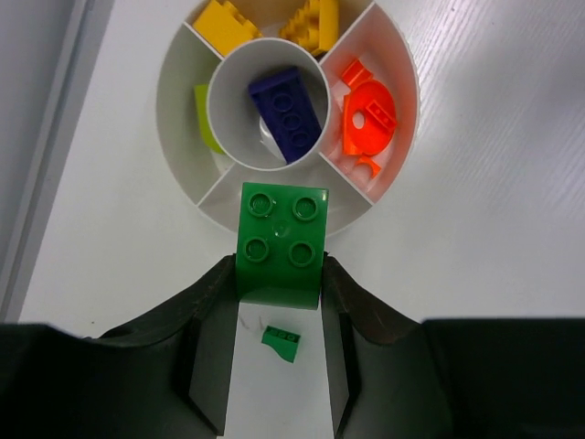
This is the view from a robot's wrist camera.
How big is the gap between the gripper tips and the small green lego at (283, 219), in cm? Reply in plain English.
The distance from the fingertips to the small green lego at (283, 219) is 2.8 centimeters.
